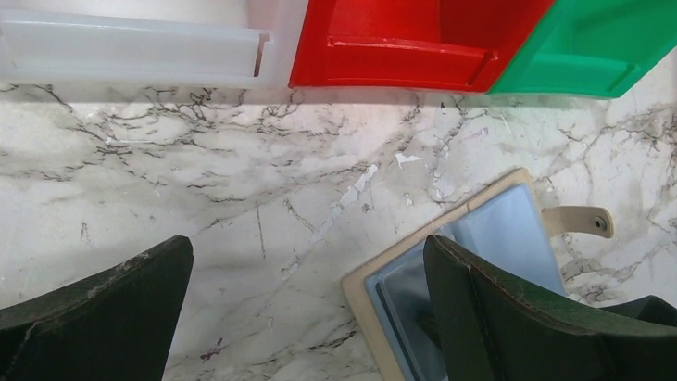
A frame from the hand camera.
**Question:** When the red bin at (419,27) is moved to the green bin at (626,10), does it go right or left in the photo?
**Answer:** Right.

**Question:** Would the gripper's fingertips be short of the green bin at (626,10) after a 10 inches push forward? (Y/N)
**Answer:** N.

